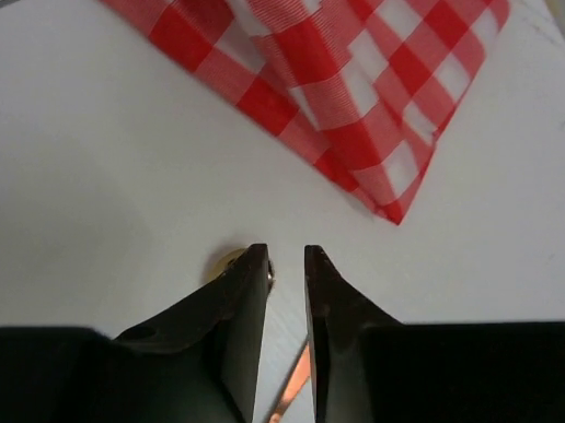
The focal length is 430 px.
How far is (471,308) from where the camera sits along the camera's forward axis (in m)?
0.337

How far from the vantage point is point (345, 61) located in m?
0.237

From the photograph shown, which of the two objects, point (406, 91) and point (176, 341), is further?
point (406, 91)

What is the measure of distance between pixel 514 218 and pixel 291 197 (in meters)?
0.213

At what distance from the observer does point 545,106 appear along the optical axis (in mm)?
394

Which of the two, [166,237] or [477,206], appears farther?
[477,206]

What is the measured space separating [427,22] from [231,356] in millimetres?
310

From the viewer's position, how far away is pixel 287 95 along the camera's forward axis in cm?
26.6

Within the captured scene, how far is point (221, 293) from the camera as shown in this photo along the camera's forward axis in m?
0.099

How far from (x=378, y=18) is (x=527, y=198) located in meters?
0.211

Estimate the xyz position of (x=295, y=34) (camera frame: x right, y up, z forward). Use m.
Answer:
(0.007, 0.093, 0.223)

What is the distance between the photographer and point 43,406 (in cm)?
3.2

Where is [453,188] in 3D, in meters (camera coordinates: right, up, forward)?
(0.140, 0.019, 0.341)

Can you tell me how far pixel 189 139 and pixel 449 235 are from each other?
0.212 metres

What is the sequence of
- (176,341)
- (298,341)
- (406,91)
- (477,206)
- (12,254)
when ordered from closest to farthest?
(176,341), (12,254), (298,341), (406,91), (477,206)

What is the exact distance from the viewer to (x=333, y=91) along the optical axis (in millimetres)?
239

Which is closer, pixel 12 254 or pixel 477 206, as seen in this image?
pixel 12 254

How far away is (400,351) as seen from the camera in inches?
1.32

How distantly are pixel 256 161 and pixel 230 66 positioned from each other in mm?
60

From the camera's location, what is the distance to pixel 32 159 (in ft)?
0.760

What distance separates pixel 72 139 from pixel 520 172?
1.166 ft

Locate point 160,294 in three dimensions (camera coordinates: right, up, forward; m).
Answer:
(-0.070, -0.048, 0.250)

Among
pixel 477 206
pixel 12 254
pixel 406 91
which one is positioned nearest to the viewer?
pixel 12 254
